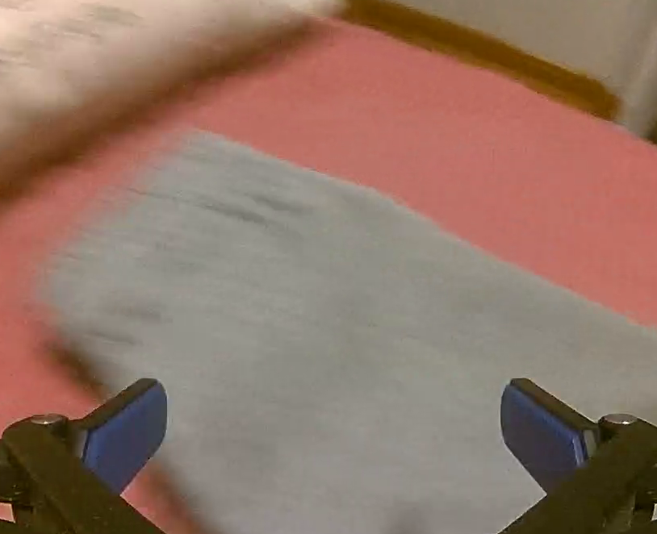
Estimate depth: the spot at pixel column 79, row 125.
Around 37.7 centimeters
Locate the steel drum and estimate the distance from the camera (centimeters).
No steel drum visible
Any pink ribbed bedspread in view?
Yes
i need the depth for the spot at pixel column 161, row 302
Around 26.9 centimeters
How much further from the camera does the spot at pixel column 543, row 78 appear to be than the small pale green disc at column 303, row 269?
Not in frame
